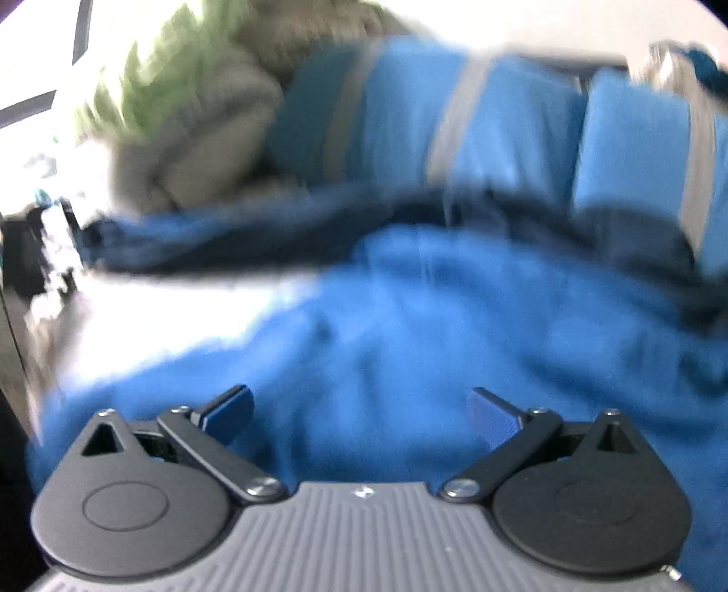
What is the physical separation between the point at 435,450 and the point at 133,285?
33.7 centimetres

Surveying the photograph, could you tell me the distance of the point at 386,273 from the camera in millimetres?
320

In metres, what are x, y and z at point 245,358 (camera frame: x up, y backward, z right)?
(-0.027, -0.187, -0.070)

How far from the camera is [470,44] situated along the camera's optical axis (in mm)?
646

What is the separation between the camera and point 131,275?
323 mm

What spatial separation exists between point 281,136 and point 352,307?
476 millimetres

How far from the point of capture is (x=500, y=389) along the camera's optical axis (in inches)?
7.36

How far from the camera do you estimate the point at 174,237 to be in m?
0.333

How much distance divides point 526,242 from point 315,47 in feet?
2.038

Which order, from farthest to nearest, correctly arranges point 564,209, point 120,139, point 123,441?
point 120,139 → point 564,209 → point 123,441

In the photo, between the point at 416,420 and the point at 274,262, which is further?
the point at 274,262

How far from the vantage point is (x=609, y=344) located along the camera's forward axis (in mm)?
187

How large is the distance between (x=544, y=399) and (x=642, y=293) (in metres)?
0.179

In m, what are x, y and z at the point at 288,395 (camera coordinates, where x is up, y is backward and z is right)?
(-0.042, -0.164, -0.039)

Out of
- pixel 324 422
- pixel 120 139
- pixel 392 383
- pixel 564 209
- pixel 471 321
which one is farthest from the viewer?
pixel 120 139

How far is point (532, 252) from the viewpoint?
10.37 inches

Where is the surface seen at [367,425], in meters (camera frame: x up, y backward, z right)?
(-0.055, -0.158, 0.001)

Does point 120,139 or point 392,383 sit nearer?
point 392,383

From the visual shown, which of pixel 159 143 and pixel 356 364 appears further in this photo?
pixel 159 143

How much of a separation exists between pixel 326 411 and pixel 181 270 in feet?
0.882

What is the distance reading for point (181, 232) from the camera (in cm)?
33.9

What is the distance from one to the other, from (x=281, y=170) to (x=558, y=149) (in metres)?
0.492

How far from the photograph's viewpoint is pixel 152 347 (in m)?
0.229
